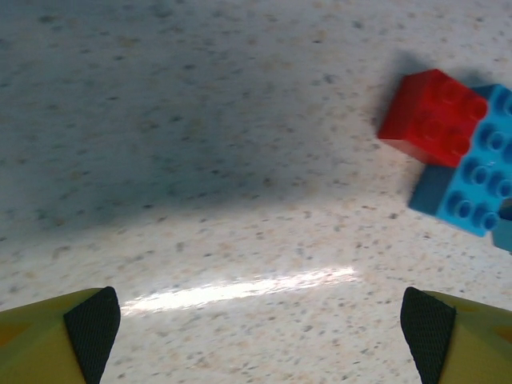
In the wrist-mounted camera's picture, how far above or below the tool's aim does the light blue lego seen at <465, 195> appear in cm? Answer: Up: 0.8cm.
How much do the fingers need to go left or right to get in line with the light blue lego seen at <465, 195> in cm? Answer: Right: 9.2cm.
